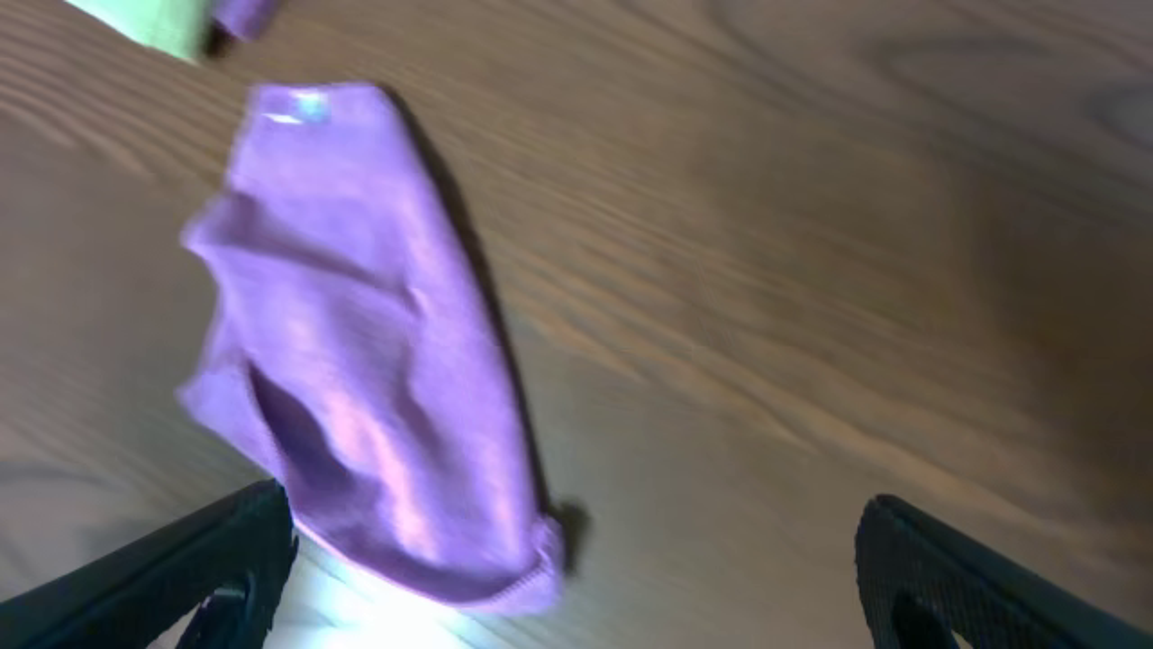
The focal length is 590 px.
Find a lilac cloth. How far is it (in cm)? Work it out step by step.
Position in the image: (350, 384)
Edge pixels: (246, 126), (426, 596)
Span in pixels = sqrt((426 - 246)**2 + (596 - 126)**2) = 503 px
Physical span ~ 31.0 cm
Distance = focal length * physical span / span in pixels = 590 * 31.0 / 503 = 36.4 cm
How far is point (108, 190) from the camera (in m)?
0.381
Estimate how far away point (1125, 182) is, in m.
0.344
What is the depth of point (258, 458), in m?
0.326
